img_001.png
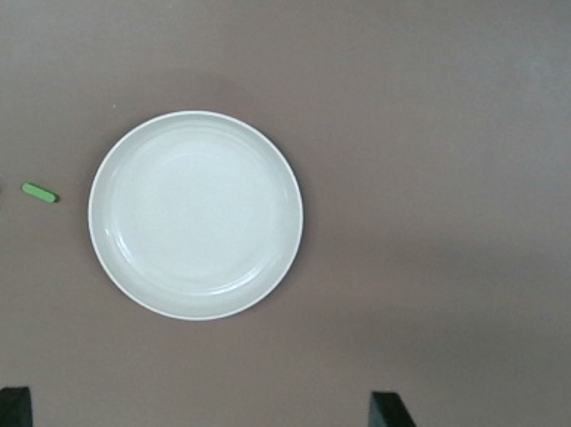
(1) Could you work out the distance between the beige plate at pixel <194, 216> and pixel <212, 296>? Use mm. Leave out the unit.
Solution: 80
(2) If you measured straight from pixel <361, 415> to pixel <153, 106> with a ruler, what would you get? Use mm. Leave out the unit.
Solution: 374
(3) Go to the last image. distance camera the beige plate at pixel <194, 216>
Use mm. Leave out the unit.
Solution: 547
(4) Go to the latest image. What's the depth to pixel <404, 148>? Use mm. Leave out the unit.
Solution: 548
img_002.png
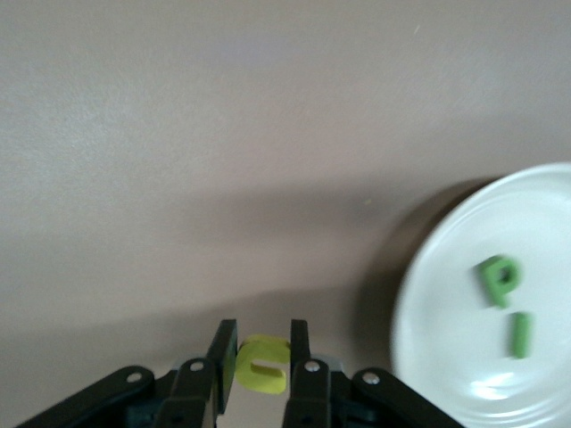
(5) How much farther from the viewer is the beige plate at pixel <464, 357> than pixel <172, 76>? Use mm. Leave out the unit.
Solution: 39
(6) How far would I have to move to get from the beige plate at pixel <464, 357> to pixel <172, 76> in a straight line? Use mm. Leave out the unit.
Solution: 256
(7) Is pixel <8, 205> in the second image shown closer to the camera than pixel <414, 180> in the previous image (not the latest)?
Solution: yes
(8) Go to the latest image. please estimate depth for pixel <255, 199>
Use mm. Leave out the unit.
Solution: 205
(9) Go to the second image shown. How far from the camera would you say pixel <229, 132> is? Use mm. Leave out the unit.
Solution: 199
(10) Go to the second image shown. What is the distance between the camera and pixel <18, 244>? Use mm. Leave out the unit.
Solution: 193
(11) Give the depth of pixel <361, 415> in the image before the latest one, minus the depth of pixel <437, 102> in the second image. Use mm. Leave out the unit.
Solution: 386
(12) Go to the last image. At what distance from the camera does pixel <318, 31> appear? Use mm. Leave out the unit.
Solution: 198
